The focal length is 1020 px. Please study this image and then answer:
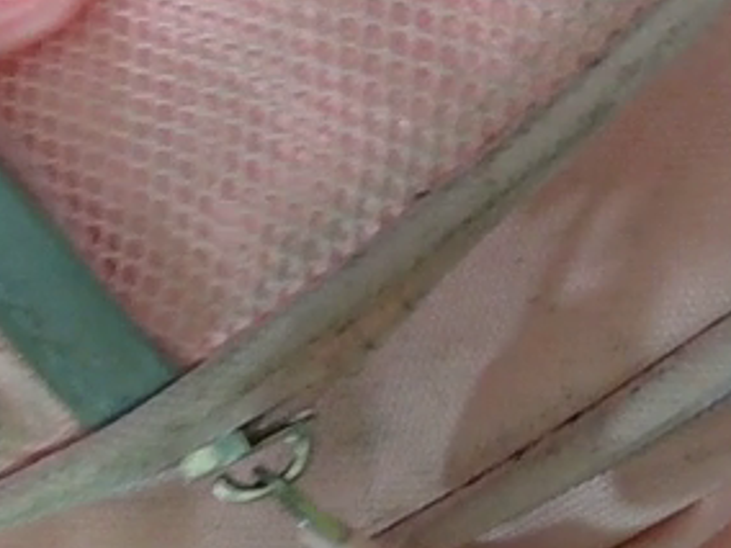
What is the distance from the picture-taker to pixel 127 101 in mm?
85

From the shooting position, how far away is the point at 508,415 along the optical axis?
4.05 inches

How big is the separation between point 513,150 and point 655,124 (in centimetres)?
2.0

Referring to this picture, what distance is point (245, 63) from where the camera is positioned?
0.275 ft

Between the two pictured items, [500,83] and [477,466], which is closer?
[500,83]

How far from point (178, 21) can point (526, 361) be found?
47mm

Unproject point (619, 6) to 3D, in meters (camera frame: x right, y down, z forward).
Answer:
(0.020, -0.022, 0.081)

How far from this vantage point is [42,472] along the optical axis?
90mm

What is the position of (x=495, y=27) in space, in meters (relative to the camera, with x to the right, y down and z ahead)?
(0.011, -0.020, 0.082)

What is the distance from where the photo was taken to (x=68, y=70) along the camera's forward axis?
8.5cm

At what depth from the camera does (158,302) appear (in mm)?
86

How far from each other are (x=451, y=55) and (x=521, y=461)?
4.3 cm

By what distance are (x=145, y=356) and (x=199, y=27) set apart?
28 millimetres

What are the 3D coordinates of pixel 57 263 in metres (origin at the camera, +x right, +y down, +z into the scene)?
(-0.026, -0.001, 0.086)

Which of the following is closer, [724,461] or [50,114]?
[50,114]

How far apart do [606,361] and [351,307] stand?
0.097 ft

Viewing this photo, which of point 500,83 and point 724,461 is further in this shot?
point 724,461

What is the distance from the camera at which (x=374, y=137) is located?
0.08 m

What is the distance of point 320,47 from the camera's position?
8.3cm

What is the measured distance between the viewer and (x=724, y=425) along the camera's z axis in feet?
0.36

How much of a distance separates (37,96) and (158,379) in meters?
0.03
